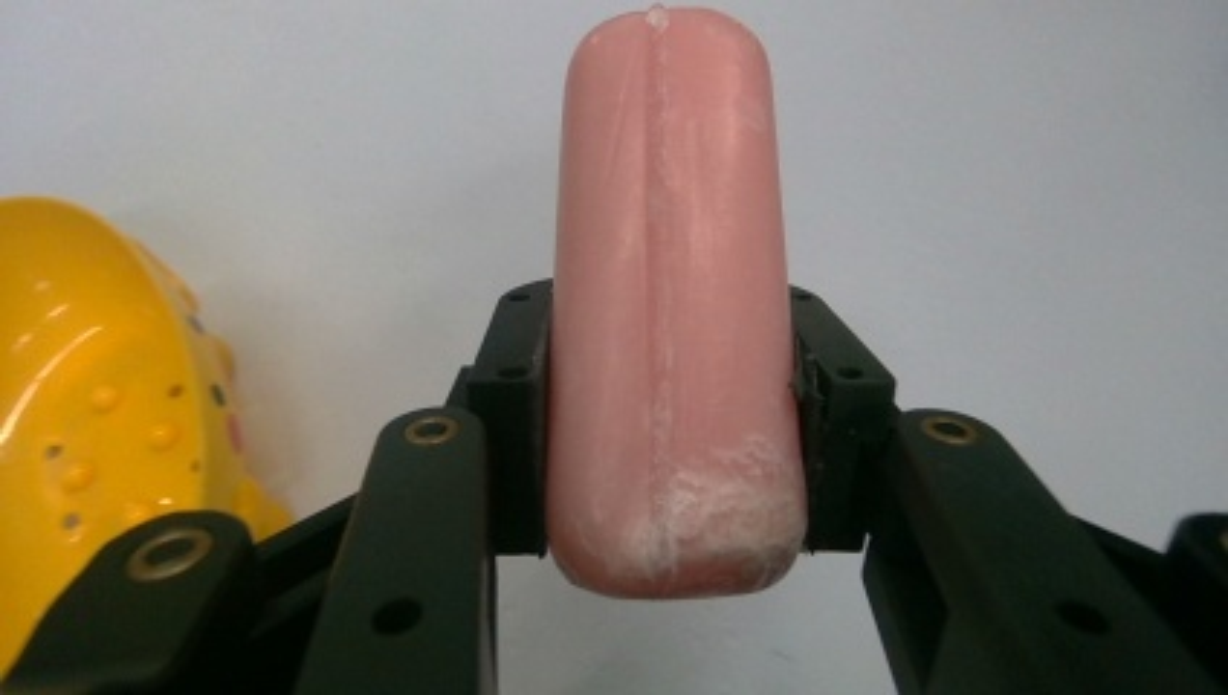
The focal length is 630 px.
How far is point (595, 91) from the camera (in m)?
0.095
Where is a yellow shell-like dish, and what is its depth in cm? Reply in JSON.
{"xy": [120, 441], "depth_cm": 16.6}
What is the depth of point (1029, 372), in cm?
21.3
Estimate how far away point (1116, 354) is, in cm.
21.8
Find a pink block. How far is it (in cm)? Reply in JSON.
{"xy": [676, 487], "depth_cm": 7.8}
